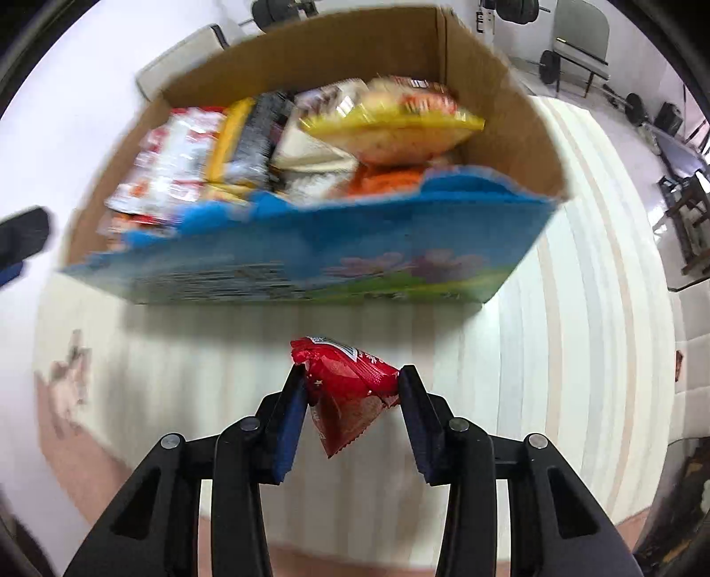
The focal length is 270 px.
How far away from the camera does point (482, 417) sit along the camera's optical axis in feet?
0.48

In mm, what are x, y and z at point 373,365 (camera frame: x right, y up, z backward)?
(10, -29, -125)

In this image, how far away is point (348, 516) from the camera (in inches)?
5.67

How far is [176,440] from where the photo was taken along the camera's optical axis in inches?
2.47

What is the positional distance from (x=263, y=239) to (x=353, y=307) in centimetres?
10.1

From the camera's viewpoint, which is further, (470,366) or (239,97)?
(239,97)

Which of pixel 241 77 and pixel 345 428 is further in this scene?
pixel 241 77

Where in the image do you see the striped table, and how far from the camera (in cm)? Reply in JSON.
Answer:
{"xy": [577, 311], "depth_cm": 14.8}

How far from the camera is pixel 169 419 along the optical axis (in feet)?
0.62

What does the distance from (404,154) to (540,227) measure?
0.09 m

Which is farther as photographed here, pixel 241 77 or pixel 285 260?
pixel 241 77

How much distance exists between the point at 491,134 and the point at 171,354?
29.5 cm

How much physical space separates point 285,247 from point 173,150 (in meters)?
0.20

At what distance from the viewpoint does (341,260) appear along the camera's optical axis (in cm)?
10.9

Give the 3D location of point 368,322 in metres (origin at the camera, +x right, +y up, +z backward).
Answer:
(0.010, -0.014, -0.178)

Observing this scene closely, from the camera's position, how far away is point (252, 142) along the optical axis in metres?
0.20

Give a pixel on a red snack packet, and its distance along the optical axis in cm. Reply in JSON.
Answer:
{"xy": [344, 377], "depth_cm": 11.6}

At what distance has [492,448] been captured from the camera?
0.201ft

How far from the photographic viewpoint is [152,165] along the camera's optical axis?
0.652 ft
